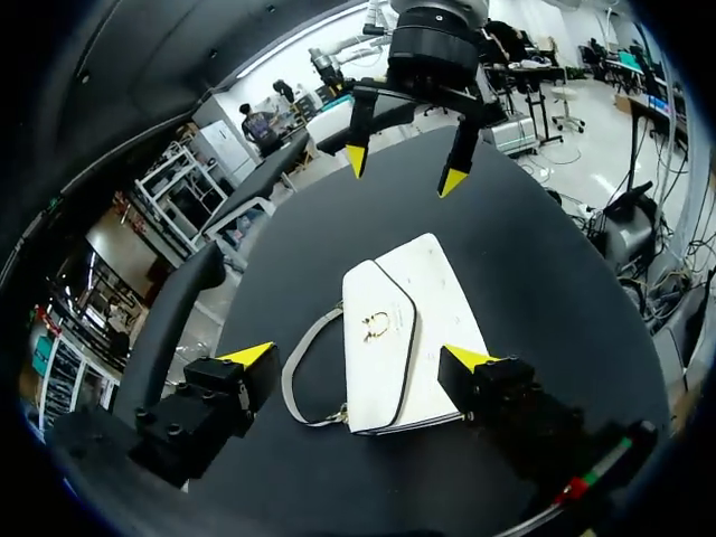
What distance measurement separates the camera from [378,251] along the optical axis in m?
0.39

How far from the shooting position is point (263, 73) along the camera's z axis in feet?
11.51

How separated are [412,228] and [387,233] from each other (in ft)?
0.15

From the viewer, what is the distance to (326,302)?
0.37 m

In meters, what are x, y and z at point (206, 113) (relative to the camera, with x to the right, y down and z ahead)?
(-3.245, -3.250, 3.502)

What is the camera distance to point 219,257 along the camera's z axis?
1068 millimetres

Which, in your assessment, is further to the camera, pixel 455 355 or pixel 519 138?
pixel 519 138

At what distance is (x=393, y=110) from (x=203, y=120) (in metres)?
4.84

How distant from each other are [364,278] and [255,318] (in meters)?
0.28

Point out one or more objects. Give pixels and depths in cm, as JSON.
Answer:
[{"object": "gold clasp", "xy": [378, 324], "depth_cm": 21.9}]

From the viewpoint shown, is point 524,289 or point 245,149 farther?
point 245,149

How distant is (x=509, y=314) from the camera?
0.21 meters

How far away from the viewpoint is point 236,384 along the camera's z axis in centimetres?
6.7

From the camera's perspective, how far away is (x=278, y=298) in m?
0.44

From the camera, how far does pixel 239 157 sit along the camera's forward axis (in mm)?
3848

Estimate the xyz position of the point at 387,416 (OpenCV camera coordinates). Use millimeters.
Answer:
(23, 119, 158)

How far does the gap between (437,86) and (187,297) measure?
108.7cm

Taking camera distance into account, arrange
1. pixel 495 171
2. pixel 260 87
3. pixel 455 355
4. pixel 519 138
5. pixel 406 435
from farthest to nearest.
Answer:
1. pixel 260 87
2. pixel 519 138
3. pixel 495 171
4. pixel 406 435
5. pixel 455 355
